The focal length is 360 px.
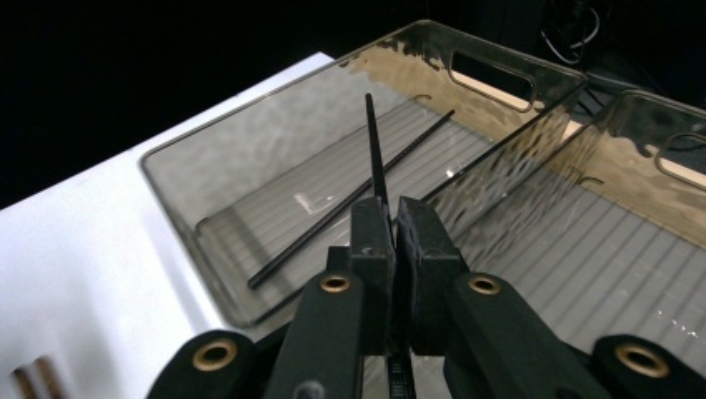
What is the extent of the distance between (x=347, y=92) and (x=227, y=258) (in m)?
0.169

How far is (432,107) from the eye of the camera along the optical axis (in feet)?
1.160

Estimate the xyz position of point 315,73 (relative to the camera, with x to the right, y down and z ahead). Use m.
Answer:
(-0.029, -0.099, 0.284)

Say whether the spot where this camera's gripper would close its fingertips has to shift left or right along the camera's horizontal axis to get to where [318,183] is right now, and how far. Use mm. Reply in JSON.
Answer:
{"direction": "left", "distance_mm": 37}

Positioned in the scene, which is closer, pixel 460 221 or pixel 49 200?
pixel 460 221

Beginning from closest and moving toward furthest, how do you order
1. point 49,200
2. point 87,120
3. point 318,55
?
point 49,200 → point 318,55 → point 87,120

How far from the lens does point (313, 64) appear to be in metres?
0.434

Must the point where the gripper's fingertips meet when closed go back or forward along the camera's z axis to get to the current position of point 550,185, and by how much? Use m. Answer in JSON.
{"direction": "forward", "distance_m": 0.113}

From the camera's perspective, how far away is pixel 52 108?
0.499m

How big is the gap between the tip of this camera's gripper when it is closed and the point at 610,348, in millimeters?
66

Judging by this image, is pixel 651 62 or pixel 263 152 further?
pixel 651 62

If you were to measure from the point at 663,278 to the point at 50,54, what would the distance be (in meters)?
0.685

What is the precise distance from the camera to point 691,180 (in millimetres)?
225

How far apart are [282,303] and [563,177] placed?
0.199m

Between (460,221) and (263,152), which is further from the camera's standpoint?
(263,152)

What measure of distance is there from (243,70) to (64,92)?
0.969 ft

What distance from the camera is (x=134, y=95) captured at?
1.866ft

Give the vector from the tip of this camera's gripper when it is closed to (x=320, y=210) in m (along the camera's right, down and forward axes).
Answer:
(-0.034, 0.002, 0.172)

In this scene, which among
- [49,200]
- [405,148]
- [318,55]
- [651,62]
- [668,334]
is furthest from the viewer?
[651,62]

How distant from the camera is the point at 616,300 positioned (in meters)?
0.212

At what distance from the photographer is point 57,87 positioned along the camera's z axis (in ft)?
1.621

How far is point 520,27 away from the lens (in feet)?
3.599

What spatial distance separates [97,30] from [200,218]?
0.404m

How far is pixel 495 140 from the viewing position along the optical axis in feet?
1.022

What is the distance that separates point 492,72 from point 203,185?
259 mm

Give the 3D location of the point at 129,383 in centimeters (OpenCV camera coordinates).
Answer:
(-13.4, 11.0, 21.5)

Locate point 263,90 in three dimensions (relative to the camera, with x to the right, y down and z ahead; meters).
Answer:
(-0.101, -0.124, 0.412)
